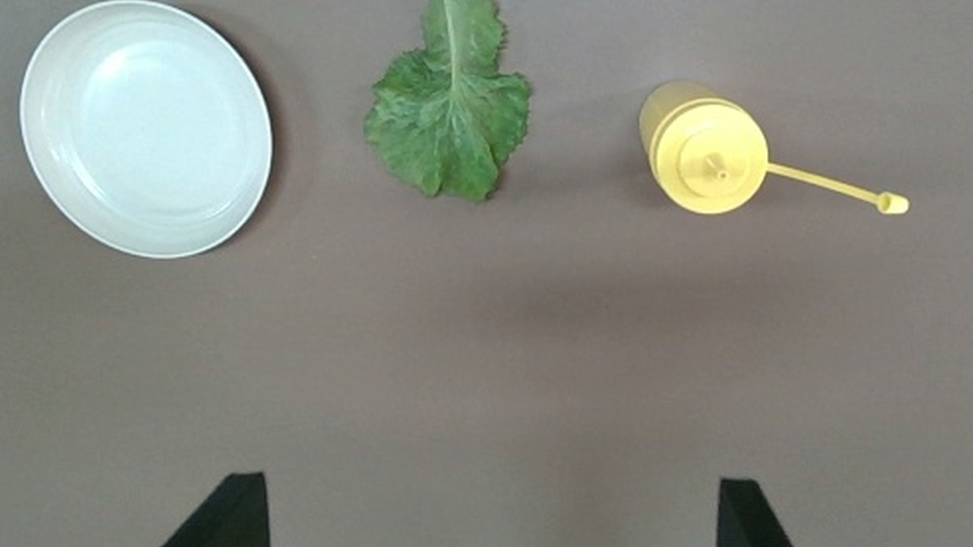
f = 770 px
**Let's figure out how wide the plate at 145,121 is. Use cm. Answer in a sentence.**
Measured across, the plate at 145,121 comes to 20.2 centimetres.

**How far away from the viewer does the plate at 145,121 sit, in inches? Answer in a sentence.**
Looking through the camera, the plate at 145,121 is about 23.7 inches away.

